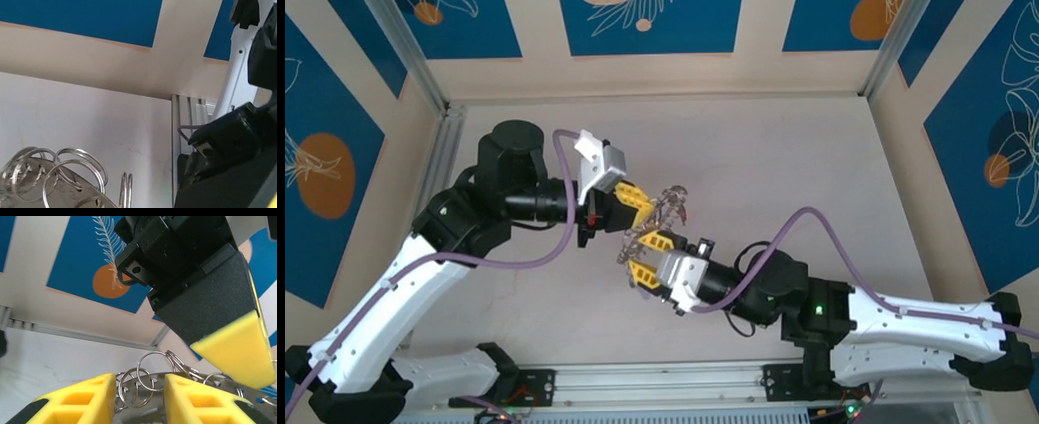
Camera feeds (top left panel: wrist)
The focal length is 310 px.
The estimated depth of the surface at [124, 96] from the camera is 79.1 centimeters.
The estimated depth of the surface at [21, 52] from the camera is 77.9 centimeters.
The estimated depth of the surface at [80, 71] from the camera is 80.1 centimeters.
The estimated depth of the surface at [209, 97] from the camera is 83.1 centimeters.
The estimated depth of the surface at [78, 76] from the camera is 81.1 centimeters.
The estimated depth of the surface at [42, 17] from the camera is 71.9 centimeters.
